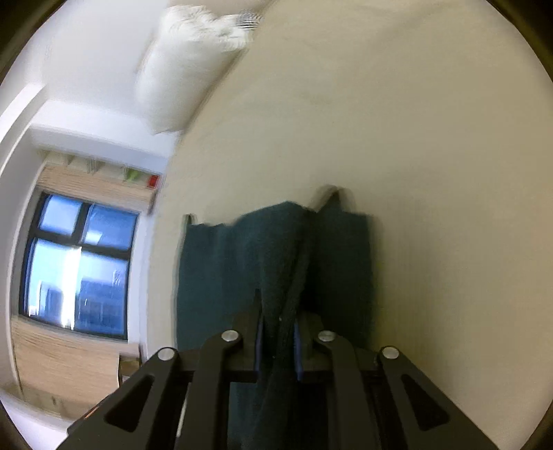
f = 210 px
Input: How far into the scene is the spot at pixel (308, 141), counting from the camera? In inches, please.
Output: 8.0 inches from the camera.
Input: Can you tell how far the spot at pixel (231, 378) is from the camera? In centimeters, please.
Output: Roughly 6.1 centimeters from the viewpoint.
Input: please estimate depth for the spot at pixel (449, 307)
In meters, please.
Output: That's 0.081 meters.
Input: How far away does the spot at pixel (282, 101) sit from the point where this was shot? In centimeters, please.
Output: Approximately 26.7 centimeters.
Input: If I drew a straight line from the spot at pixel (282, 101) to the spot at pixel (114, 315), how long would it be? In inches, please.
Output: They're about 97.5 inches apart.
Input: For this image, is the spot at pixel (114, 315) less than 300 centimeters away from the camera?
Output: Yep.
